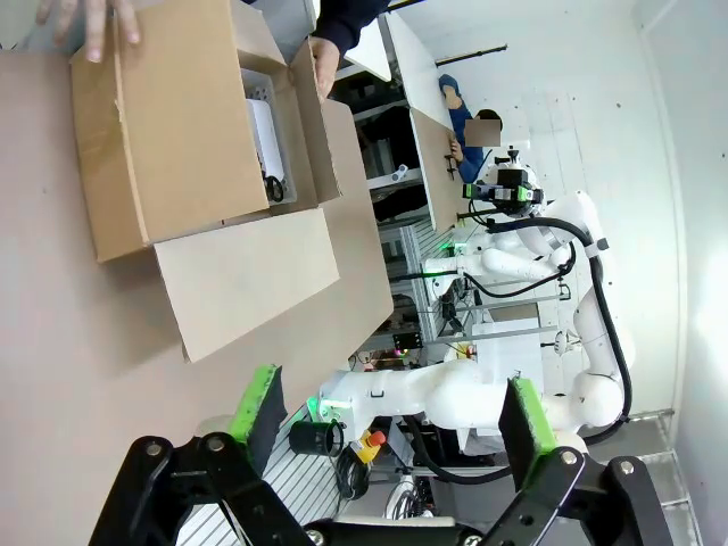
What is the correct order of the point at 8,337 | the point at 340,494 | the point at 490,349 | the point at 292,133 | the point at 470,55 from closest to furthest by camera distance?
1. the point at 8,337
2. the point at 292,133
3. the point at 340,494
4. the point at 490,349
5. the point at 470,55

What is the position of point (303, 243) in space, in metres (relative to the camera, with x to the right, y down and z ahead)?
(-0.089, -0.050, 0.594)

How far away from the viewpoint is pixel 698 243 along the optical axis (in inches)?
91.47

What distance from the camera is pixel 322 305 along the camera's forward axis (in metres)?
0.830

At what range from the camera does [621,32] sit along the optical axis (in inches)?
92.18

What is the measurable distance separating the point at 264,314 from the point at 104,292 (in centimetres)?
19.6

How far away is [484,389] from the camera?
0.879 m

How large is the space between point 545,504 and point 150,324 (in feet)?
1.584

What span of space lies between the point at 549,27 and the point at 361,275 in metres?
2.820

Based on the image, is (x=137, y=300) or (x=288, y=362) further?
(x=288, y=362)

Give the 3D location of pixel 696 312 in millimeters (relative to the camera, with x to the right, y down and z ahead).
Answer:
(2546, 257, 2439)

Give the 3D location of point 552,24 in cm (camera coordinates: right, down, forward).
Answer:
(143.1, -194.1, 250.9)

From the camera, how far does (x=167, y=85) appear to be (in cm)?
35.2

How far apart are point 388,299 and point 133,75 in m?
0.911

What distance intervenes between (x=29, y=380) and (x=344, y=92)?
3.138 metres

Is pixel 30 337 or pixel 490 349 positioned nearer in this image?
pixel 30 337

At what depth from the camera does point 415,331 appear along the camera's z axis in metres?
2.073

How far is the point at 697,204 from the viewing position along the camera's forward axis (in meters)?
2.258

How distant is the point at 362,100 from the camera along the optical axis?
2876 mm

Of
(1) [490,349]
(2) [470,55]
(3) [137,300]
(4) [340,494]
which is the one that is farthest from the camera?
(2) [470,55]

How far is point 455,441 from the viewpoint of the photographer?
2.244 m

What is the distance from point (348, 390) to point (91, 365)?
694 mm

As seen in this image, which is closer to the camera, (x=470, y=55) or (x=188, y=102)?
(x=188, y=102)
